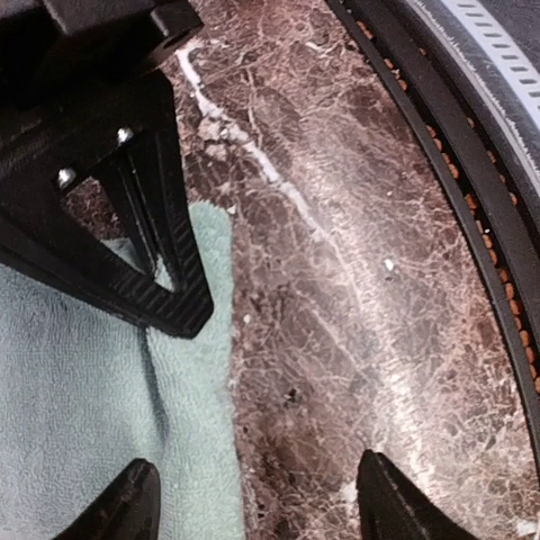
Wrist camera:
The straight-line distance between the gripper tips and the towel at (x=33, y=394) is 0.105 m.
